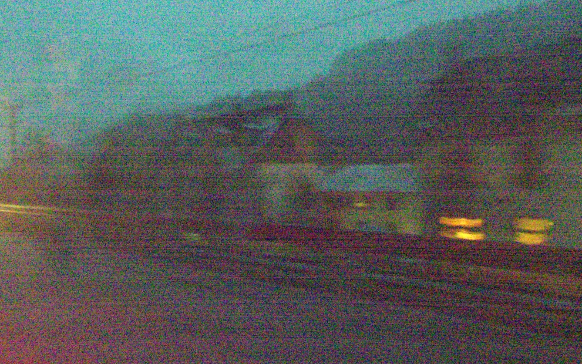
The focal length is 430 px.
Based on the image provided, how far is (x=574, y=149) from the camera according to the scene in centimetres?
1969

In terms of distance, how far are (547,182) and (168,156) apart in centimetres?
3044

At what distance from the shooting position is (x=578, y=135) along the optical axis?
19.6 meters

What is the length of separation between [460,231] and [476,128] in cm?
769

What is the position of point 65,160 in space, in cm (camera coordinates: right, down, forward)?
(-2175, -197, 4047)

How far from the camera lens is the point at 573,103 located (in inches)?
775

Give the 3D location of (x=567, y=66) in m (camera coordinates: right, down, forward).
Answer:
(13.25, -5.39, 21.74)

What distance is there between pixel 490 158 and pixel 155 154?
2543cm

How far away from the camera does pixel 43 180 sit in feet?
135

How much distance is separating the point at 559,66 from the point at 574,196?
21.5ft

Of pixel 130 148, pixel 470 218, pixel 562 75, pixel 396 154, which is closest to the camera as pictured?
pixel 470 218

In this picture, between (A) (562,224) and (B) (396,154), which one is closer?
(B) (396,154)

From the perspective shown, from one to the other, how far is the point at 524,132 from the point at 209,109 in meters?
17.1

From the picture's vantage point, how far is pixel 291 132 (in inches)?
1388

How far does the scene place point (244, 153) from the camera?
2875 centimetres

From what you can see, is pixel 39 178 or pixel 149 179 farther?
pixel 39 178

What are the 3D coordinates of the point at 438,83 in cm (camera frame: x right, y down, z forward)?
(856, -561, 2597)

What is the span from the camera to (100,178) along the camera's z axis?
34516 mm

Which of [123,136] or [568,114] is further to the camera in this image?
[123,136]

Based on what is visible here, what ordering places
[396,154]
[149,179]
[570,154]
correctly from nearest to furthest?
[396,154], [570,154], [149,179]

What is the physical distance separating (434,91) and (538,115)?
6.30 meters

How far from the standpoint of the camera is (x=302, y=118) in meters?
36.1

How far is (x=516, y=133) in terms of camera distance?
21.1 m
